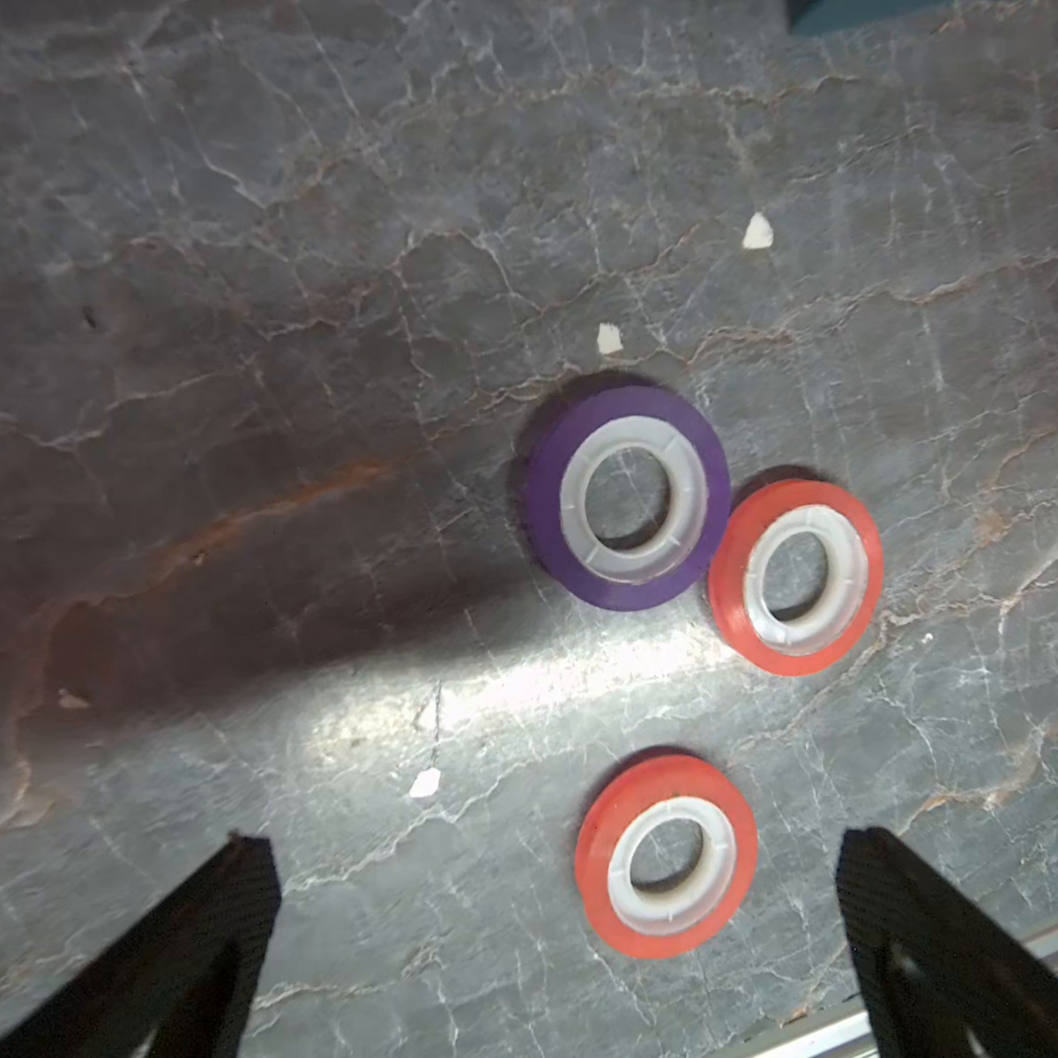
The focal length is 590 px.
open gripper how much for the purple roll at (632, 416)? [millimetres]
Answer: 53 millimetres
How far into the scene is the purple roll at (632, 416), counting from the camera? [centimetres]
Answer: 14.5 centimetres
